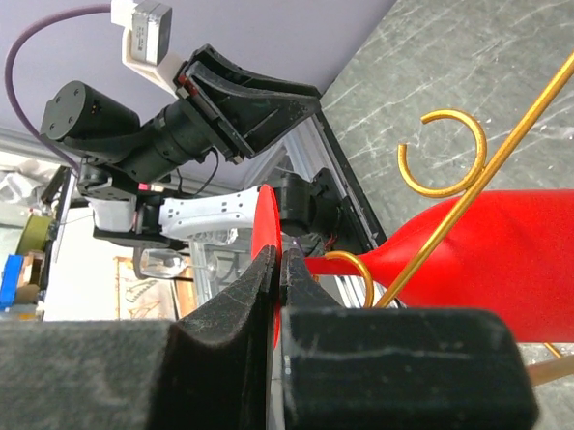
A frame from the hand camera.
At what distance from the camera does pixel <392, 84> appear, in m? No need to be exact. It's 0.62 metres away.
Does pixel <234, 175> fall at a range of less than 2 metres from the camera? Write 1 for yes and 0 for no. 1
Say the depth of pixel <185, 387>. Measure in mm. The camera is 34 millimetres from pixel <185, 387>.
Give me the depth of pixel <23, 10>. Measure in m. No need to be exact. 0.54 metres, roughly.
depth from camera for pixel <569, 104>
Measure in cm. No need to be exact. Looks like 40 centimetres.
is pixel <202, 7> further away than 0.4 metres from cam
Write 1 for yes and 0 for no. 1
